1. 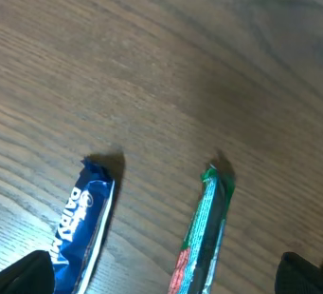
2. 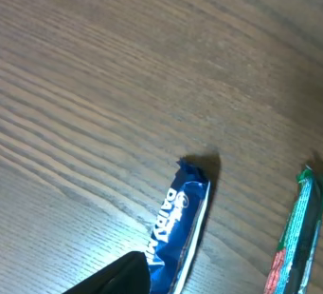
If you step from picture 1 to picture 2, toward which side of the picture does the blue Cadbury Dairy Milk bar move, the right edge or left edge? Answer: Right edge.
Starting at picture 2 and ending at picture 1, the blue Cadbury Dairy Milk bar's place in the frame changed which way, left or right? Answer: Left.
